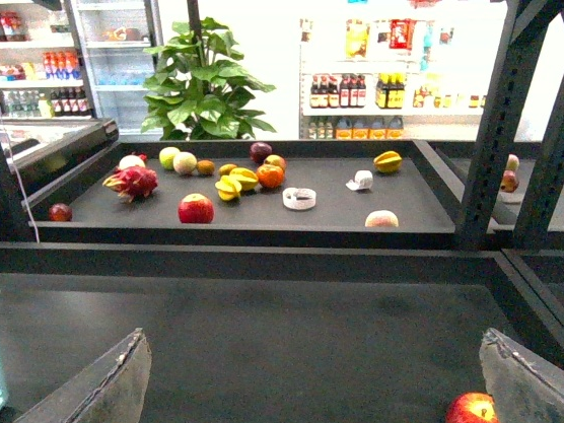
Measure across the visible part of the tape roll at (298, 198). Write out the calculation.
True span ≈ 9.3 cm
Edge pixels: (283, 198), (315, 200)
Apparent span = √((315 − 283)² + (200 − 198)²) = 32 px
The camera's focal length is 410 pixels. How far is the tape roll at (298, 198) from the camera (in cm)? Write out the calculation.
Distance = focal length × true span / apparent span = 410 × 9.3 / 32 = 119.2 cm
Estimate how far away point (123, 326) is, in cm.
74.2
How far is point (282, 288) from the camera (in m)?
0.828
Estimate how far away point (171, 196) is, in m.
1.233
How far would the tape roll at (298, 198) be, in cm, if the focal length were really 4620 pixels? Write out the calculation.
Distance = focal length × true span / apparent span = 4620 × 9.3 / 32 = 1342.7 cm
